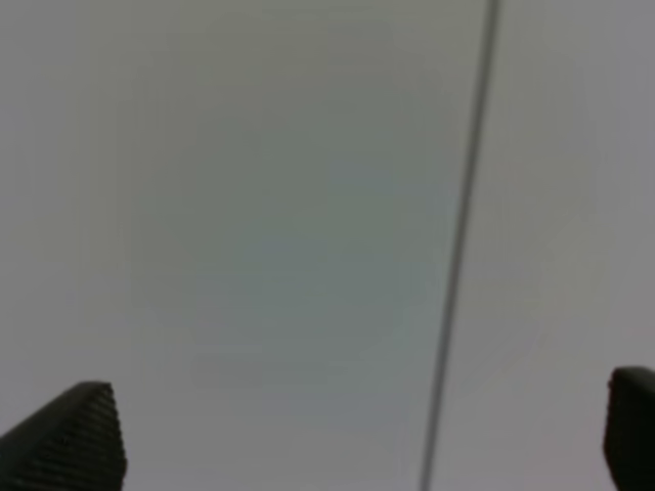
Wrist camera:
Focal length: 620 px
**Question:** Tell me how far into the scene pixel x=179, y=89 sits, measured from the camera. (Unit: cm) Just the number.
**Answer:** 27.9

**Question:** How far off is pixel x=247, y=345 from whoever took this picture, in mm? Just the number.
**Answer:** 328

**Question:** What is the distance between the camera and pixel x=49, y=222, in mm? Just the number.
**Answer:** 302

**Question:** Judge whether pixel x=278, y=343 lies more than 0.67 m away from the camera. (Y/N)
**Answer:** N.

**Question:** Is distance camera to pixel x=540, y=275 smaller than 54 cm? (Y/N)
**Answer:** Y.

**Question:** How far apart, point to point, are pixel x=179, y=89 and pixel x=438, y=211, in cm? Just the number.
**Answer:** 13.2

